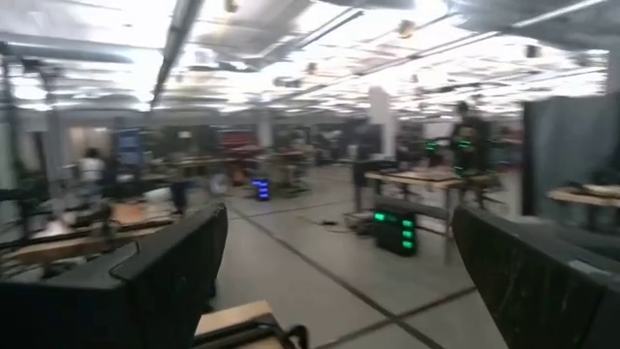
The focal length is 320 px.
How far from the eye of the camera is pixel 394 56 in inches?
184.20

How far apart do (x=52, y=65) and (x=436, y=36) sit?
4.951 m

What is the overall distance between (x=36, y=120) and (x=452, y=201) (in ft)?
15.529

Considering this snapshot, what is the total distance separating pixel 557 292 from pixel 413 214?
134.60 inches

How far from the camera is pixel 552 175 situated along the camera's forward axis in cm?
337.7

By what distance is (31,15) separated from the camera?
343.3 cm

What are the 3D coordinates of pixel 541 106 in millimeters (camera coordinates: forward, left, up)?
(3444, -2575, 759)

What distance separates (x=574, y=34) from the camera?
144.05 inches

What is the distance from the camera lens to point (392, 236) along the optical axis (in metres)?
3.434

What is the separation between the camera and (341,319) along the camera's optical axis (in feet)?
7.330

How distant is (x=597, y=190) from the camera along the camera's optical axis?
213.6 cm

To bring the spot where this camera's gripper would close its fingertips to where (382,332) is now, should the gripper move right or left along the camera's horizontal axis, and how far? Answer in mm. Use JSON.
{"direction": "right", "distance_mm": 478}

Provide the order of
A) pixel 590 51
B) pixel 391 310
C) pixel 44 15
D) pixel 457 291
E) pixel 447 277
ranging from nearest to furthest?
1. pixel 391 310
2. pixel 457 291
3. pixel 447 277
4. pixel 44 15
5. pixel 590 51

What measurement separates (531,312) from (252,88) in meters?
5.458

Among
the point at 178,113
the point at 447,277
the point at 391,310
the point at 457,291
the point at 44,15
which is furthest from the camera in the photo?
the point at 178,113

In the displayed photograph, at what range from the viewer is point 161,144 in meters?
4.881

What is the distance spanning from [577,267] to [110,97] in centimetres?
528.6

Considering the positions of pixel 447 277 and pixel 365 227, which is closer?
pixel 447 277

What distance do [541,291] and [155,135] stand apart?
5.352m

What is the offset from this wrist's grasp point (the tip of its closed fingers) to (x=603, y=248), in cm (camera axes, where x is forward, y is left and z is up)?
(198.0, -196.7, -47.9)

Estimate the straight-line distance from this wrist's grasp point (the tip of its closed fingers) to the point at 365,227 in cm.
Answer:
402.2

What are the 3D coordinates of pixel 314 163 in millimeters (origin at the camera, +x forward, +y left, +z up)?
(5630, -93, 202)

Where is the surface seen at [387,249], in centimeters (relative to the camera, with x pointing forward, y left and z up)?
(350.6, -87.2, -83.9)

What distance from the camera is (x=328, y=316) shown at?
2279 millimetres

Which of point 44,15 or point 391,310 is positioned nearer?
point 391,310

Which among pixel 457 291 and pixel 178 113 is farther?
pixel 178 113

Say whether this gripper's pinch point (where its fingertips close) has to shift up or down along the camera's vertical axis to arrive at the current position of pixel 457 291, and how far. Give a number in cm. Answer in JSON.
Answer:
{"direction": "down", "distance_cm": 93.4}
